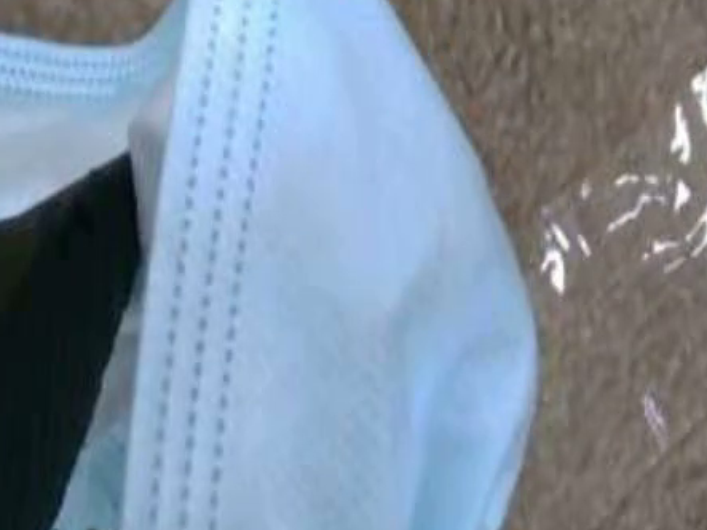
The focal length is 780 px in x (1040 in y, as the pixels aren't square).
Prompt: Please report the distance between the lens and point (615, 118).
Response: ~180 mm

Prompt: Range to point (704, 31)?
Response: ~184 mm

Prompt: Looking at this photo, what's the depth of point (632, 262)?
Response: ~176 mm

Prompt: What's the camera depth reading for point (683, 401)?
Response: ~174 mm

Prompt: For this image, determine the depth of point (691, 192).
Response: ~179 mm

